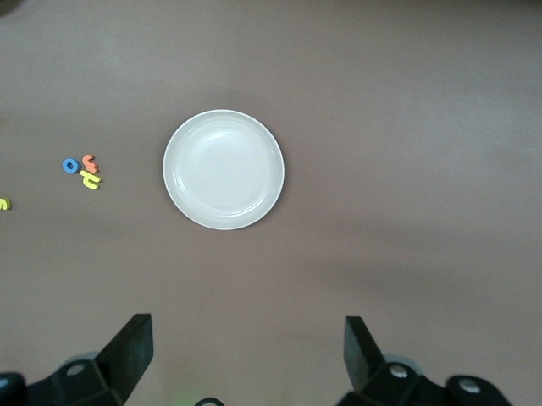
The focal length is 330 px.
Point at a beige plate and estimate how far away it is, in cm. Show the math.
Pixel: (223, 168)
Edges: (163, 170), (284, 170)
Size in pixels = 284 - 163 = 121 px
Actual size ~ 20.0 cm
Distance = focal length * actual size / size in pixels = 330 * 20.0 / 121 = 54.5 cm
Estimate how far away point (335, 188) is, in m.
0.571
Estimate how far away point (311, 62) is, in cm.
52.9
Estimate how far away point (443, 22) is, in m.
0.518
